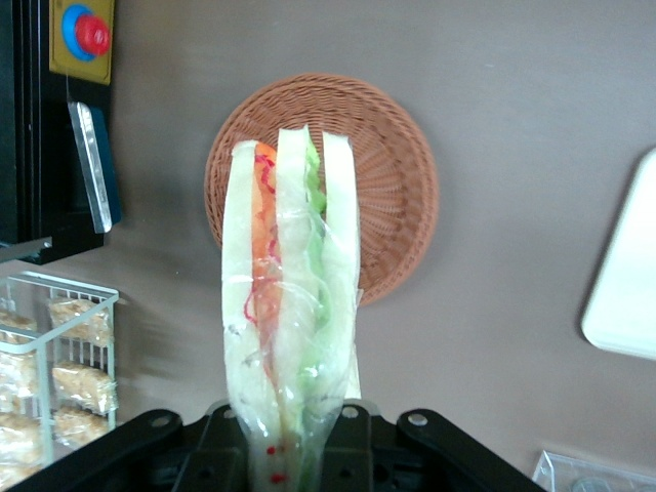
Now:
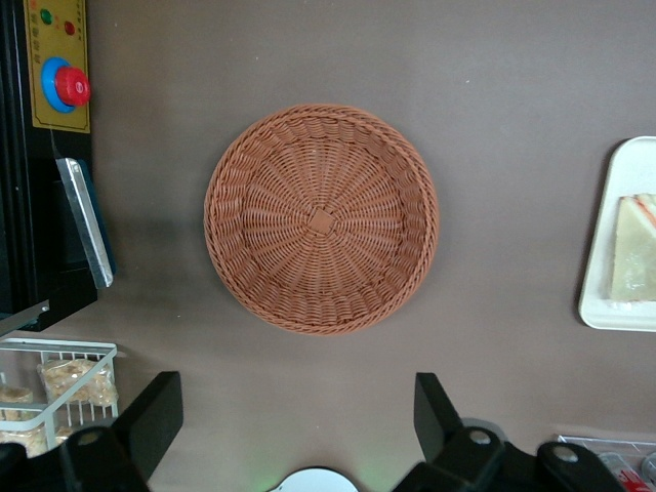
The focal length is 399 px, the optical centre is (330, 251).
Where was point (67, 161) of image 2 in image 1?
[78, 106]
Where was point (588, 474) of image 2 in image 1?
on the gripper
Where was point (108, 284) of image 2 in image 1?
[106, 230]
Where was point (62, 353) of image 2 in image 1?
[69, 291]
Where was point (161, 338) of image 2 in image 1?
[159, 292]
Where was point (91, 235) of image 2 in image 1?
[95, 180]
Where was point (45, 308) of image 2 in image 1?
[47, 244]
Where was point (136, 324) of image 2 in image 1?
[138, 275]
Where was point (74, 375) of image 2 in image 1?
[76, 314]
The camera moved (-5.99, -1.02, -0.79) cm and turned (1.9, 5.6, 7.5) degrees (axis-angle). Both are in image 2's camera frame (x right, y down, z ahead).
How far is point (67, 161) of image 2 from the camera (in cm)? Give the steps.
Same point in image 1: (78, 106)
Lens distortion: small
Corrected for the turn = (78, 106) rotated by (-1.9, -5.6, -7.5) degrees = (5, 150)
Shift in x = 5 - 67 = -62 px
Pixels from centre = 5 - 330 = -325 px
Depth = (focal length * move right - pixels from centre * move ahead) / shift = (399 * (-5.99) - (-325) * (-0.79)) / (-62) = (-2390.01 - 256.75) / (-62) = -2646.76 / (-62) = 42.7 cm
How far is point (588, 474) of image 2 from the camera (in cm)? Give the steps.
Same point in image 1: it moves with the camera, so can't triangulate
Depth: about 8.9 cm
